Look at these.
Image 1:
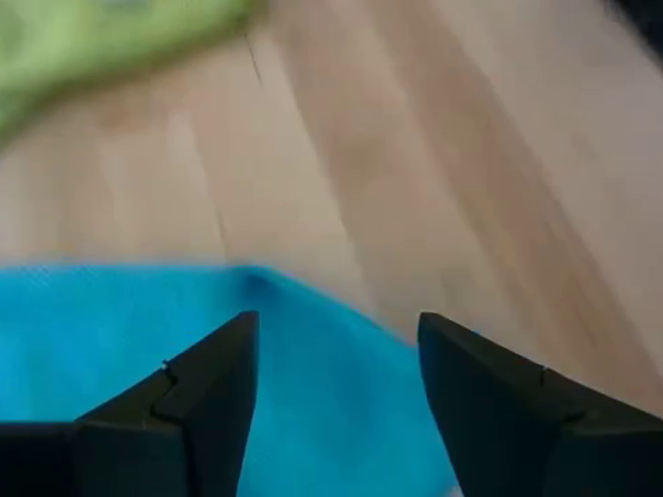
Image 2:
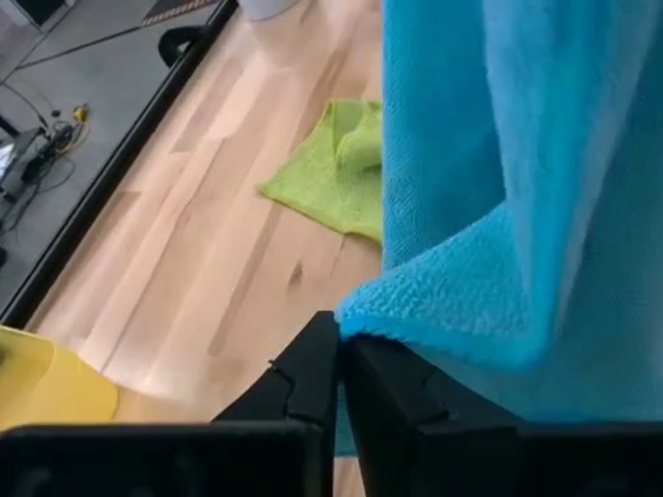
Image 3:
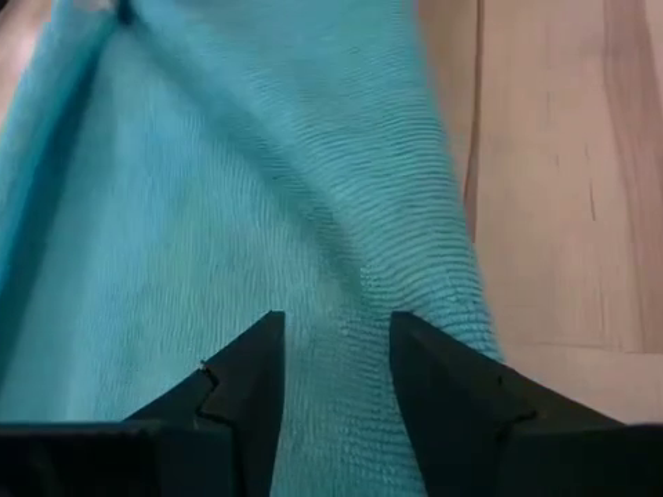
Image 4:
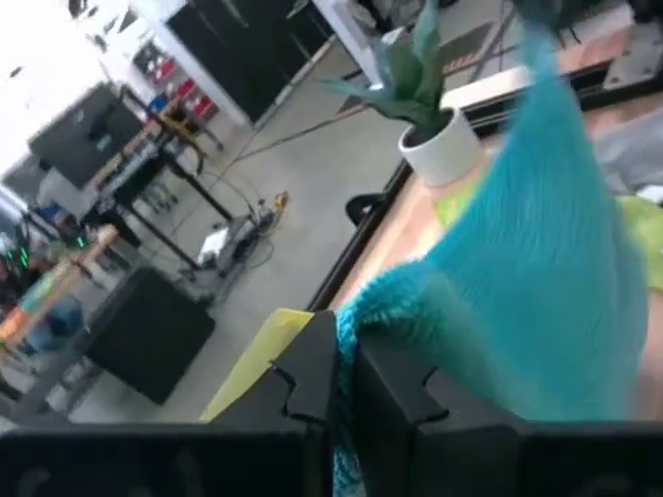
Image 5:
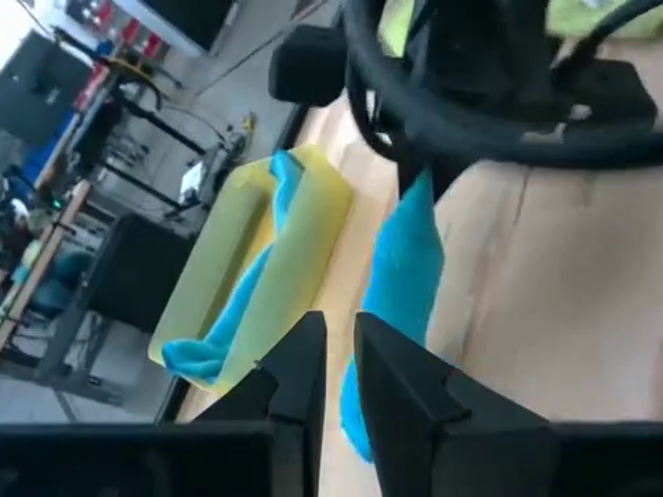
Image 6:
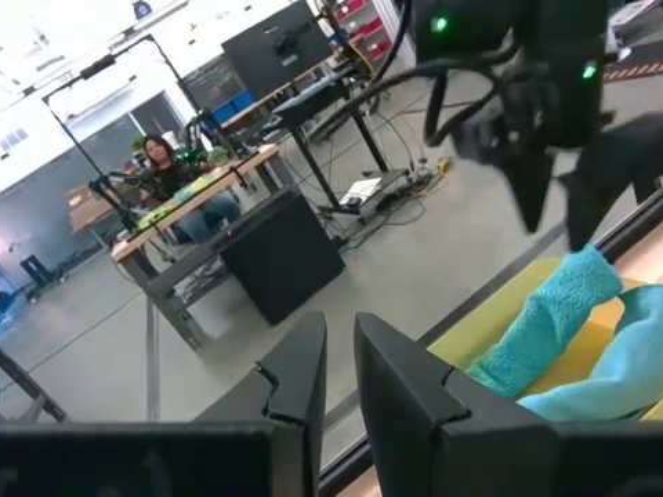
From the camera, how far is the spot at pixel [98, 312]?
4095 mm

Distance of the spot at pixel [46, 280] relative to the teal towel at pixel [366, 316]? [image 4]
3137 mm

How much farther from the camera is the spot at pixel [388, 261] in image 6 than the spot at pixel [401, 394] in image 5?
2586 mm

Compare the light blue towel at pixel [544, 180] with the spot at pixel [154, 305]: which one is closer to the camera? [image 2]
the light blue towel at pixel [544, 180]

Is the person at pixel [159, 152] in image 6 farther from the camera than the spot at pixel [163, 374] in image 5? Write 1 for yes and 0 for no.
1

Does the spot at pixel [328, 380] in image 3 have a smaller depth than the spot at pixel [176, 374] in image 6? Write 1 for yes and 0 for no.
1

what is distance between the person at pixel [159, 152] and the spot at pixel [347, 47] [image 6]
1493 mm

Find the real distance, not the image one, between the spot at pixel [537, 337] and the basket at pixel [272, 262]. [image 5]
225 mm

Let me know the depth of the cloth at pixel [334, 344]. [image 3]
112 mm

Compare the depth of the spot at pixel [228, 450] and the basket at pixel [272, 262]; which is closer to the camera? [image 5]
the spot at pixel [228, 450]

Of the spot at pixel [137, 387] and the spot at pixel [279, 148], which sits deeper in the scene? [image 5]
the spot at pixel [137, 387]

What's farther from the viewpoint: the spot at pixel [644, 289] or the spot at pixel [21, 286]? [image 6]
the spot at pixel [21, 286]

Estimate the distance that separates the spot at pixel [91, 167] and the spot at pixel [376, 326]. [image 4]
3197 mm

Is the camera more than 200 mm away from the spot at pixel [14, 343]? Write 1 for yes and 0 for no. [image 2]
1

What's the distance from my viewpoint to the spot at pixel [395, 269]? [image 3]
114 mm

